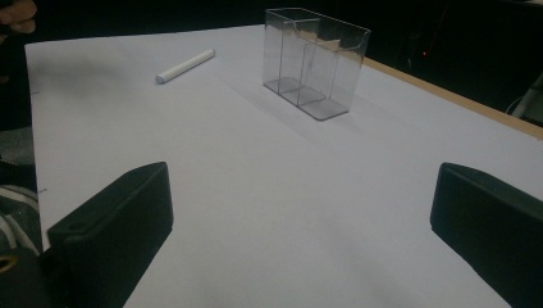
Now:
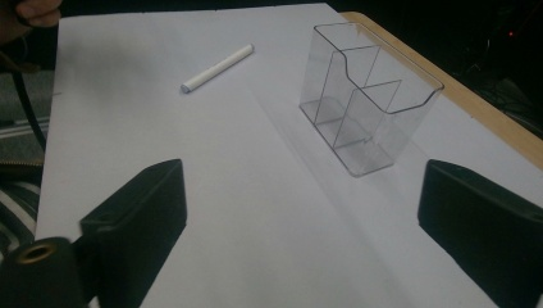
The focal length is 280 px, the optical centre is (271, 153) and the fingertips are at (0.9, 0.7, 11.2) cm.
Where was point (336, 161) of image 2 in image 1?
[302, 113]
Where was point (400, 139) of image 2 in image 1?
[346, 94]
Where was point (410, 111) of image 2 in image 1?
[350, 50]
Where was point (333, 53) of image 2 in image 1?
[283, 23]
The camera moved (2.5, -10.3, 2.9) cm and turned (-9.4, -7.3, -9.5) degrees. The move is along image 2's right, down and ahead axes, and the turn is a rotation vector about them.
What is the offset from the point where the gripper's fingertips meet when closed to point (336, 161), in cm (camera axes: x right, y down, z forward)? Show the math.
Match in image 1: (302, 113)
Lens distortion: small
Corrected for the turn = (302, 113) rotated by (9.4, 7.3, 9.5) degrees = (351, 72)
Shift in y = 72 - 161 = -89 px
Pixels from centre = 72 - 153 = -81 px
Depth = (focal length · move down - pixels from centre · move ahead) / shift = (280 · (-10.3) - (-81) · 2.9) / (-89) = (-2884 - (-234.9)) / (-89) = -2649.1 / (-89) = 29.8 cm
Right of the camera = (x - centre x) · depth / focal length = (336 - 271) · 29.8 / 280 = 6.9 cm
Down from the camera = (y - centre y) · depth / focal length = (161 - 153) · 29.8 / 280 = 0.9 cm
From the fingertips = (right, down, depth) - fingertips = (6.9, 0.9, 29.8) - (0.9, 0.7, 11.2) = (6.0, 0.2, 18.6) cm
Is that point where the fingertips would close? no
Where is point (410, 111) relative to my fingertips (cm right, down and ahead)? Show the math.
Match in image 1: (350, 50)
Lens distortion: small
Corrected for the turn = (350, 50) rotated by (9.4, 7.3, 9.5) degrees = (421, 7)
Shift in y = 7 - 111 = -104 px
Pixels from centre = 7 - 153 = -146 px
Depth = (focal length · move down - pixels from centre · move ahead) / shift = (280 · (-10.3) - (-146) · 2.9) / (-104) = (-2884 - (-423.4)) / (-104) = -2460.6 / (-104) = 23.7 cm
Right of the camera = (x - centre x) · depth / focal length = (410 - 271) · 23.7 / 280 = 11.8 cm
Down from the camera = (y - centre y) · depth / focal length = (111 - 153) · 23.7 / 280 = -3.6 cm
From the fingertips = (right, down, depth) - fingertips = (11.8, -3.6, 23.7) - (0.9, 0.7, 11.2) = (10.9, -4.3, 12.5) cm
Is that point where the fingertips would close? no
